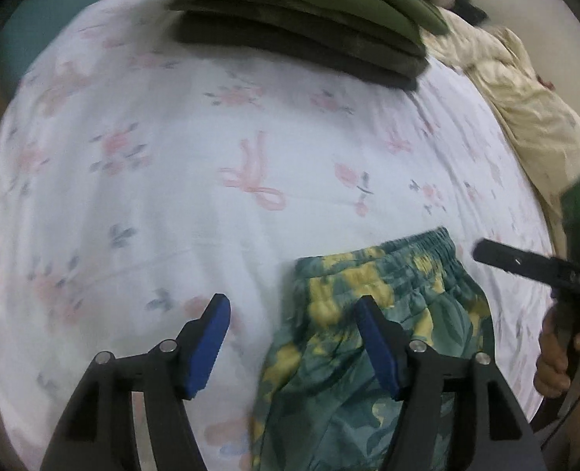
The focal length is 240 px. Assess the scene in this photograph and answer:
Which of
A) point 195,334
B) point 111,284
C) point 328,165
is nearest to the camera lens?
point 195,334

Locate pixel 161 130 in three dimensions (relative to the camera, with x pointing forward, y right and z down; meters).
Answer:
(0.142, -0.092, -0.076)

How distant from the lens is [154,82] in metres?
0.149

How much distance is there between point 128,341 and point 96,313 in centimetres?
2.5

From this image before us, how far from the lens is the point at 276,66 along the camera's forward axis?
0.196 m

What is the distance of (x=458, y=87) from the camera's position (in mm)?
367

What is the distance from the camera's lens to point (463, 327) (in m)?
0.128

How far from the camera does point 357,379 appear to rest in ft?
0.352

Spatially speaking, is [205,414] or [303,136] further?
[303,136]

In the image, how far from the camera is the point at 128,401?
2.20 inches

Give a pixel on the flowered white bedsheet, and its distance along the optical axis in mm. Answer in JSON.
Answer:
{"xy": [213, 175], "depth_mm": 147}

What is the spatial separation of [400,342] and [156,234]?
135 mm

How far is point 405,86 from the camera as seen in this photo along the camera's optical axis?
9.80 inches

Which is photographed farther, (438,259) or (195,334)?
(438,259)

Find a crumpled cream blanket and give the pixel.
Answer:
(524, 117)

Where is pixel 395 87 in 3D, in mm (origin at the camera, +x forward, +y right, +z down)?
(252, 139, -197)

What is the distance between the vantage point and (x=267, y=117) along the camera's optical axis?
17.6 cm

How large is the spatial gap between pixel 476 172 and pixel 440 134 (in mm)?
79

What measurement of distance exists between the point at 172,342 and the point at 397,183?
21.2 cm
